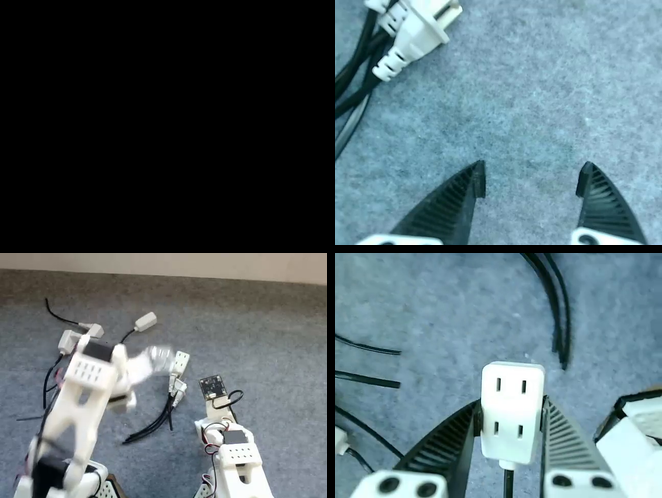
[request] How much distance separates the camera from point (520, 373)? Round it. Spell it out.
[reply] twelve centimetres
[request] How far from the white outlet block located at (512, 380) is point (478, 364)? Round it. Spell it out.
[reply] ten centimetres
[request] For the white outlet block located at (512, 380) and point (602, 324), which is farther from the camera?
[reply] point (602, 324)
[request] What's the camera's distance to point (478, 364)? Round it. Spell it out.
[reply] twenty-one centimetres
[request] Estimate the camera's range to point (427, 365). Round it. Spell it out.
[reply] twenty-one centimetres
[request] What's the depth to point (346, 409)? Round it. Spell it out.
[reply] twenty-four centimetres
